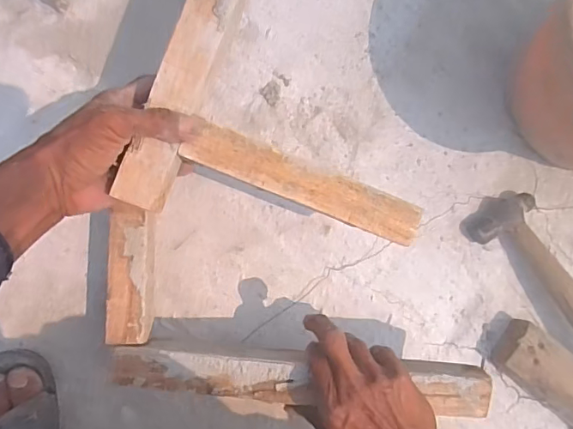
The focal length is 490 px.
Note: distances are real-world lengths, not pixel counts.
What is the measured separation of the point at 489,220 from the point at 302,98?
248mm

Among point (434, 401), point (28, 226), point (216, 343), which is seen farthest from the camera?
point (216, 343)

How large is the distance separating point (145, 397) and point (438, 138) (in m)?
0.443

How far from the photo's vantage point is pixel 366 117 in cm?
55.6

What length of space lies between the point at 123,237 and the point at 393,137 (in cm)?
31.1

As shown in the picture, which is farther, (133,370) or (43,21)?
(43,21)

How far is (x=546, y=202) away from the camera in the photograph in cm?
56.7

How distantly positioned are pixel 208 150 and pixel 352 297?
0.249 m

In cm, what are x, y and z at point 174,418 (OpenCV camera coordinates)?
(-11.6, 21.1, 50.7)

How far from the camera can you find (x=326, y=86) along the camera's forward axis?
0.553 metres

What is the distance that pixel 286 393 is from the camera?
423 millimetres

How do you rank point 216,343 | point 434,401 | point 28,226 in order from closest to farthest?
point 28,226, point 434,401, point 216,343

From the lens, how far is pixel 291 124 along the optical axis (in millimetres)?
545

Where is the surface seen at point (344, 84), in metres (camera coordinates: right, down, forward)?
(0.066, -0.147, 0.555)

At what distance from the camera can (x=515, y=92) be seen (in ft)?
1.848

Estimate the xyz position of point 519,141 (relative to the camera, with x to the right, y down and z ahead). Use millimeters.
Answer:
(269, -84, 566)

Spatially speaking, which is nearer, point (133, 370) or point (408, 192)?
point (133, 370)

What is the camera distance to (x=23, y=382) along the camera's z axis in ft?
1.566

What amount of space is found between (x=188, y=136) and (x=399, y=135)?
0.928 ft

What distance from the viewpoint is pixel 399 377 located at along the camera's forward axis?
1.261 feet

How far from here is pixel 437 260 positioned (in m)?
0.546

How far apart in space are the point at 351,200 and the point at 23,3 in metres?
0.432

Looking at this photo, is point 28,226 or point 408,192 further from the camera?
point 408,192
